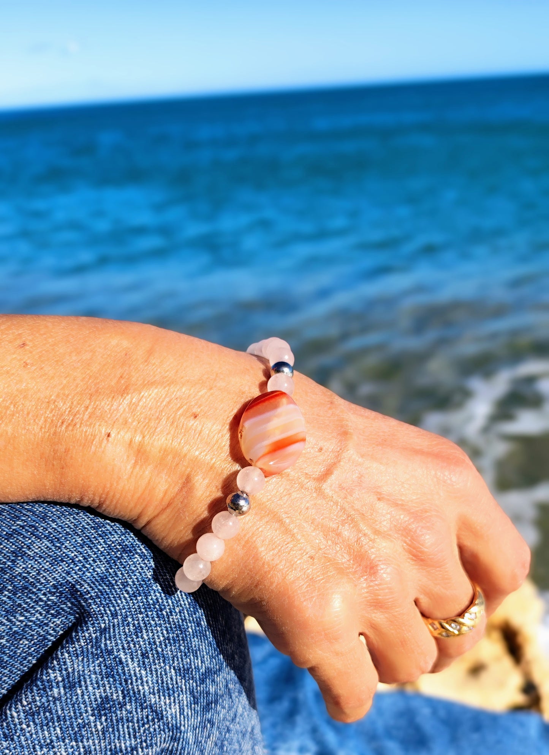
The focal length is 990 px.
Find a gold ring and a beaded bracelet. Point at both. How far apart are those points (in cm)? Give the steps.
Gold ring: at (460, 620), depth: about 27.1 cm
Beaded bracelet: at (261, 451), depth: about 25.1 cm
Gap across the image: about 7.2 cm
Depth gap = 27.1 - 25.1 = 2.0 cm
Distance = sqrt(gap across the image^2 + depth gap^2) = sqrt(7.2^2 + 2.0^2) = 7.5 cm
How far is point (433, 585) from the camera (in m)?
0.27
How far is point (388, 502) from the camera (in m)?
0.26
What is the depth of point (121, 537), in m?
0.26
